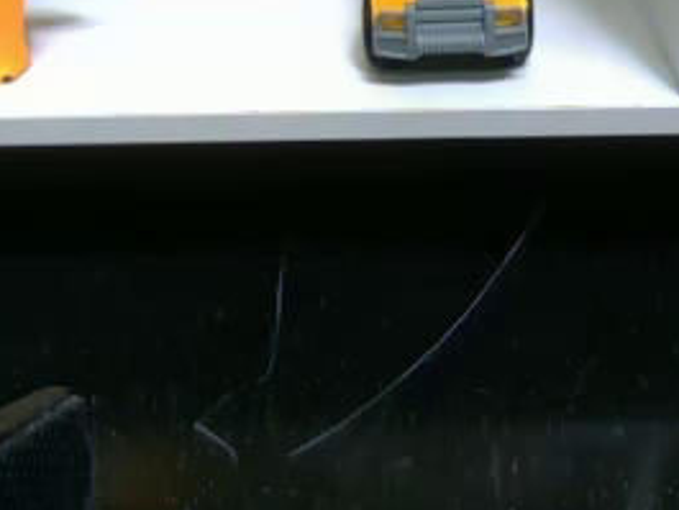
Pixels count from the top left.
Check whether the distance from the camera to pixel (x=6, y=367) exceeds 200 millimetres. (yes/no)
Yes
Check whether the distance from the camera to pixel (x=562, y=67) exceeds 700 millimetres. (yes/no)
No
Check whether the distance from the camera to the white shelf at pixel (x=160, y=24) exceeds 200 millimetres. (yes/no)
Yes
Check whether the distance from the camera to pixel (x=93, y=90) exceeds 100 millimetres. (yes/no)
Yes
